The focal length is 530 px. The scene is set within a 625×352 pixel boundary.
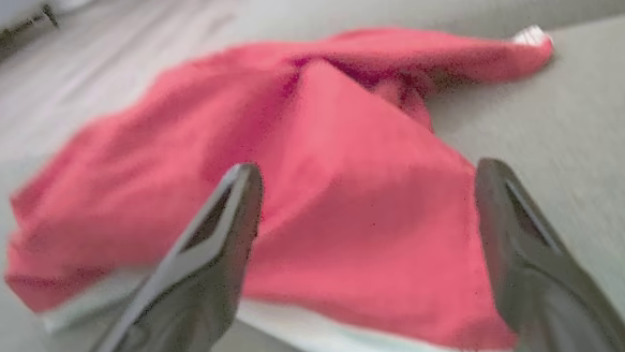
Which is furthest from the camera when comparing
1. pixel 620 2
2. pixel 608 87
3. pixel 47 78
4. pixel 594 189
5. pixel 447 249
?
pixel 47 78

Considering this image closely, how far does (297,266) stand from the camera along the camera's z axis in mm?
187

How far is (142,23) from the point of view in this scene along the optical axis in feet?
7.950

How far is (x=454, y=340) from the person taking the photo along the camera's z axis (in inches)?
6.25

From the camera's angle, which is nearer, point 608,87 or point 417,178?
point 417,178

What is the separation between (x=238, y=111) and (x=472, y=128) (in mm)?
123

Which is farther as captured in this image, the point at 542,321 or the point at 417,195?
the point at 417,195

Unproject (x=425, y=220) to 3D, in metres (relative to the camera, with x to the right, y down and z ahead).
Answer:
(0.039, 0.015, 0.181)

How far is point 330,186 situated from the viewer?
186 mm

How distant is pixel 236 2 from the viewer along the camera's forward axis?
2.231m

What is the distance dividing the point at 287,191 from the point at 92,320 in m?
0.111

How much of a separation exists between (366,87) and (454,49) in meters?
0.055

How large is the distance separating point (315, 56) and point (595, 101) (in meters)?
0.146

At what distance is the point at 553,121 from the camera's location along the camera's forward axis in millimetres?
254

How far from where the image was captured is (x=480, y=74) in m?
0.306

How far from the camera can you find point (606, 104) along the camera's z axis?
253 millimetres

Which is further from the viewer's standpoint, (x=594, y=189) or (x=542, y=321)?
(x=594, y=189)

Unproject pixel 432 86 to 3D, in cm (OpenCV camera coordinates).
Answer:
(7.3, -5.4, 31.3)

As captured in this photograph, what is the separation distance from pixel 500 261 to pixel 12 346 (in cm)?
23.8

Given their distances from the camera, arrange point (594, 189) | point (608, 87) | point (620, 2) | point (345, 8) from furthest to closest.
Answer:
point (345, 8) > point (620, 2) > point (608, 87) > point (594, 189)

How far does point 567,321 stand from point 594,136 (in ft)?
0.642

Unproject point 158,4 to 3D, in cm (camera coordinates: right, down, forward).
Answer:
(-77.7, -86.5, 269.3)

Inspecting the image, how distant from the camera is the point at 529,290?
3.07 inches
